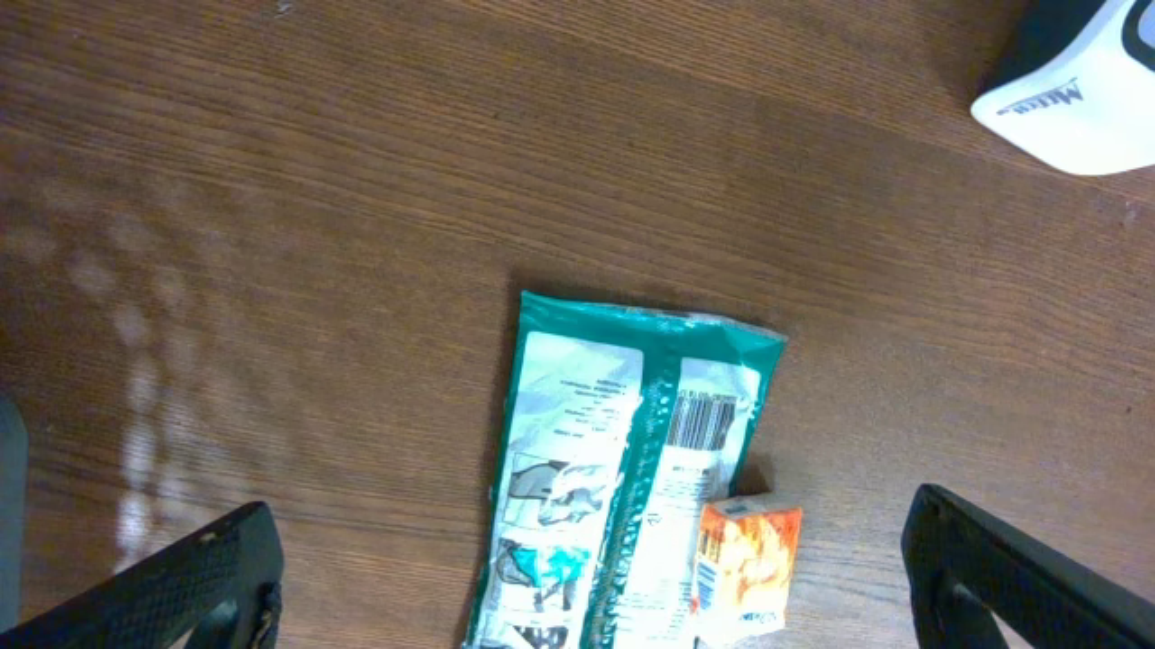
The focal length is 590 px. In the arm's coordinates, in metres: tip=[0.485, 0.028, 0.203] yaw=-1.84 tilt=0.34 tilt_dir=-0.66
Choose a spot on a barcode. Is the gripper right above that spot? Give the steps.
Barcode: at (704, 411)
Where the gripper would land: (525, 337)
Offset right in the picture ≈ 0.093 m
Offset up in the picture ≈ -0.041 m
Picture right, in the arm's axes = (cos(yaw), sin(yaw)) = (cos(-1.84), sin(-1.84)) = (-0.266, -0.964)
Picture up, in the arm's axes = (-sin(yaw), cos(yaw)) = (0.964, -0.266)
Move = offset right × picture right + offset up × picture up = 0.093 × (-0.266, -0.964) + (-0.041) × (0.964, -0.266) = (-0.064, -0.079) m
New position = tip + move = (0.485, 0.028) + (-0.064, -0.079) = (0.421, -0.051) m
Distance to move = √((-0.064)² + (-0.079)²) = 0.102 m
Lined up (within 0.02 m)? 0.102 ≥ 0.02, so no
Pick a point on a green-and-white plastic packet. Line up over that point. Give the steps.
Green-and-white plastic packet: at (639, 384)
Where the gripper would land: (525, 337)
Offset right in the picture ≈ 0.058 m
Offset up in the picture ≈ -0.025 m
Picture right, in the arm's axes = (cos(yaw), sin(yaw)) = (cos(-1.84), sin(-1.84)) = (-0.266, -0.964)
Picture up, in the arm's axes = (-sin(yaw), cos(yaw)) = (0.964, -0.266)
Move = offset right × picture right + offset up × picture up = 0.058 × (-0.266, -0.964) + (-0.025) × (0.964, -0.266) = (-0.040, -0.049) m
New position = tip + move = (0.485, 0.028) + (-0.040, -0.049) = (0.445, -0.021) m
Distance to move = √((-0.040)² + (-0.049)²) = 0.063 m
Already lined up (within 0.02 m)? 0.063 ≥ 0.02, so no
